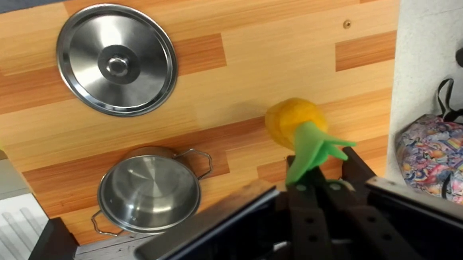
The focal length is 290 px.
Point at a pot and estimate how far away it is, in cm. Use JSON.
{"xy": [149, 186], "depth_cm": 32.0}
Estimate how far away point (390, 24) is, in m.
0.280
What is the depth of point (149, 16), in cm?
25.0
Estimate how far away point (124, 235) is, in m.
0.351
